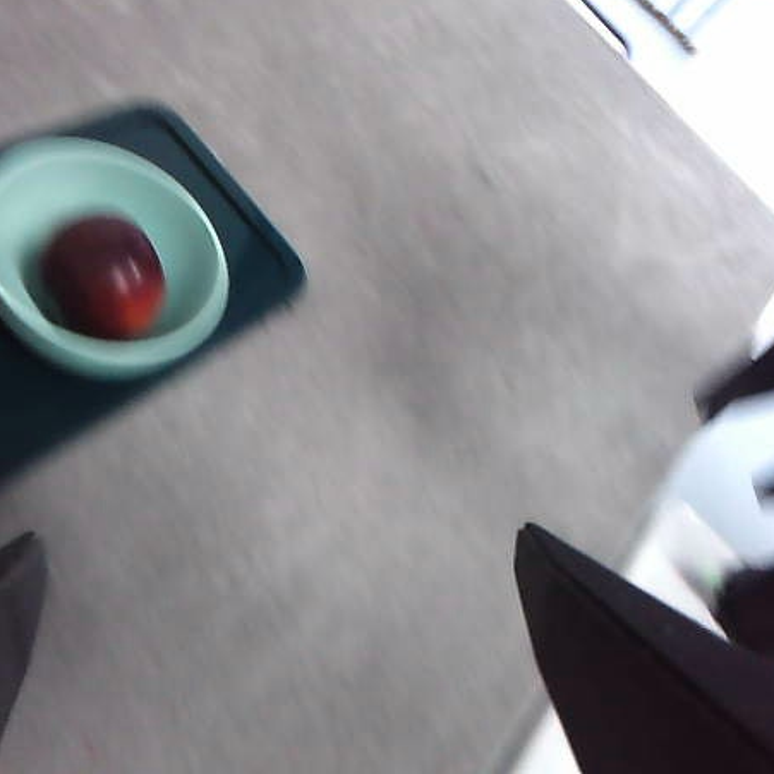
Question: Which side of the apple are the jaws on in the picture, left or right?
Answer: right

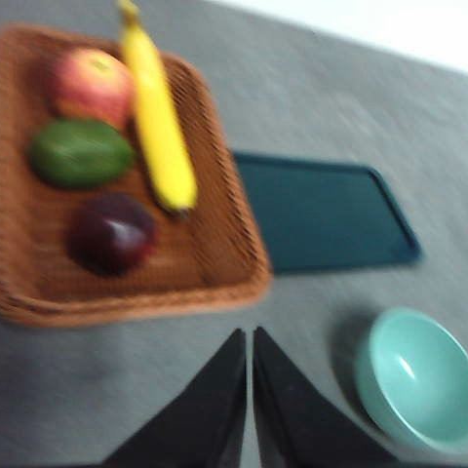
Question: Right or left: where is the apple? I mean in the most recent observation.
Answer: left

